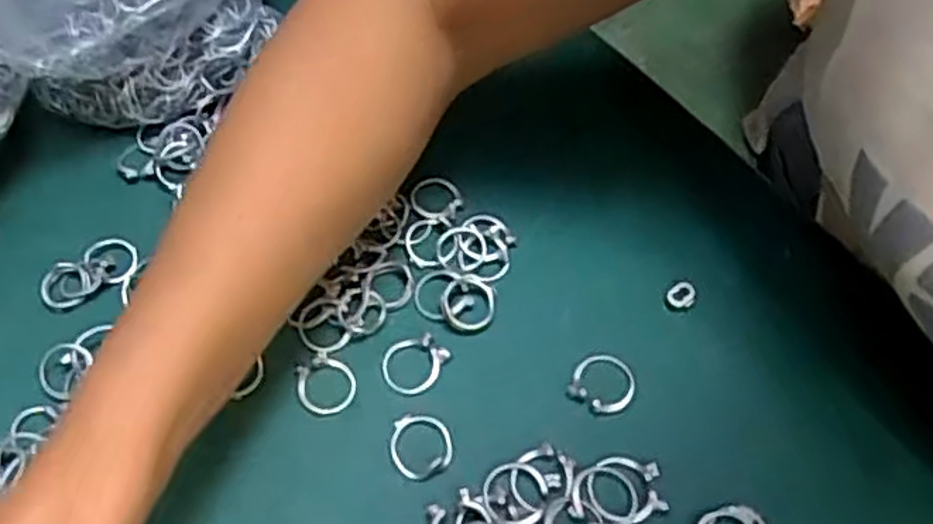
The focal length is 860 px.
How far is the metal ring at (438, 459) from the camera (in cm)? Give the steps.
Endpoints: (421, 414), (421, 480)
Actual span ≈ 2.4 cm
Span in pixels = 480 - 414 = 66 px
Depth = focal length · actual span / span in pixels = 860 · 2.4 / 66 = 31.3 cm
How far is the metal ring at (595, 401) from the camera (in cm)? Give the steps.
Endpoints: (566, 386), (637, 386)
Actual span ≈ 2.6 cm
Span in pixels = 637 - 566 = 71 px
Depth = focal length · actual span / span in pixels = 860 · 2.6 / 71 = 31.5 cm
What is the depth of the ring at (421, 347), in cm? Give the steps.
Endpoints: (432, 335), (387, 386)
Actual span ≈ 2.6 cm
Span in pixels = √((432 - 387)² + (386 - 335)²) = 68 px
Depth = focal length · actual span / span in pixels = 860 · 2.6 / 68 = 32.9 cm
